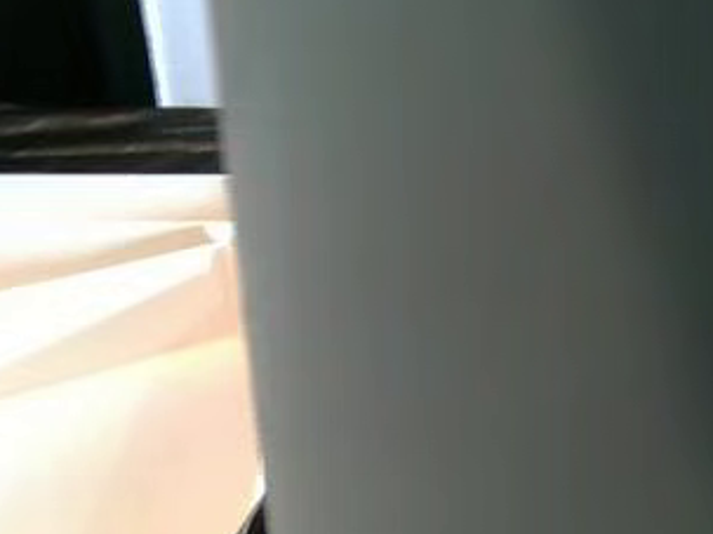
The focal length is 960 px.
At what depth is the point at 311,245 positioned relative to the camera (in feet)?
0.20

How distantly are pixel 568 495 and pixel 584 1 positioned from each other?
0.092ft

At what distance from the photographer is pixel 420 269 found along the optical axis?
57mm

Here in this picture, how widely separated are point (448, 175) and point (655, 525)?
2.4 centimetres

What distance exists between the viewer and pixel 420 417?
60 millimetres

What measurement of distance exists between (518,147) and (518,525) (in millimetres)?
23

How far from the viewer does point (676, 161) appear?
0.05 metres

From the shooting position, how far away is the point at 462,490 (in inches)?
2.32

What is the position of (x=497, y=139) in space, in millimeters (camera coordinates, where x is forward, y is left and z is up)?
(52, -8, 7)

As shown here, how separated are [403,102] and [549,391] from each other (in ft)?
0.06

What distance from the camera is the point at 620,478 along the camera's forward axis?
0.05 metres

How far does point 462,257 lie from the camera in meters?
0.06

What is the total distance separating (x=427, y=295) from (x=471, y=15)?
16 mm

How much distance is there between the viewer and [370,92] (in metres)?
0.06

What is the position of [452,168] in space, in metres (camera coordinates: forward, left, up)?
(0.054, -0.006, 0.006)

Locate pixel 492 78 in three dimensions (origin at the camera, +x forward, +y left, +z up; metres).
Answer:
(0.052, -0.007, 0.010)

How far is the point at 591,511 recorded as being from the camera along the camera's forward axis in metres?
0.05
